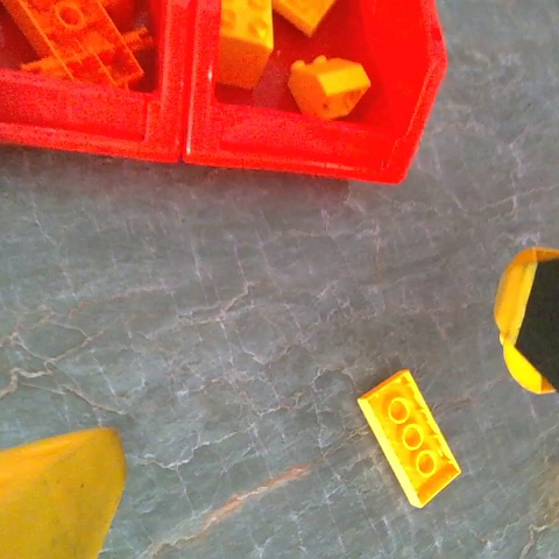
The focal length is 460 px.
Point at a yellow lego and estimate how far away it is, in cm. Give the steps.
Position in the image: (403, 424)
Edges: (381, 383), (438, 492)
Apparent size = sqrt((438 - 381)^2 + (492 - 383)^2) = 123 px
Actual size ≈ 6.6 cm
Distance = focal length * actual size / apparent size = 460 * 6.6 / 123 = 24.7 cm
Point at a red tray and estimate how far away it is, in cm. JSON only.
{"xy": [255, 128], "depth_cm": 21.4}
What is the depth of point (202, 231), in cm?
23.5
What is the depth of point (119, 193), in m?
0.222
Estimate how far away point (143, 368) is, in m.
0.210
